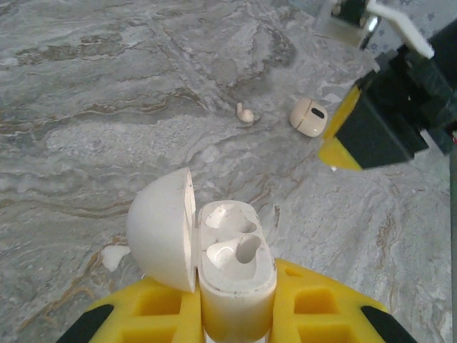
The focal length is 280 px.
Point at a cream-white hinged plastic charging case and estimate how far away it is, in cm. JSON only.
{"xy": [224, 246], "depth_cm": 7.2}
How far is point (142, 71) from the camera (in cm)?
32.9
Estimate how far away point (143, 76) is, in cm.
32.4
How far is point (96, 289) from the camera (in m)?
0.20
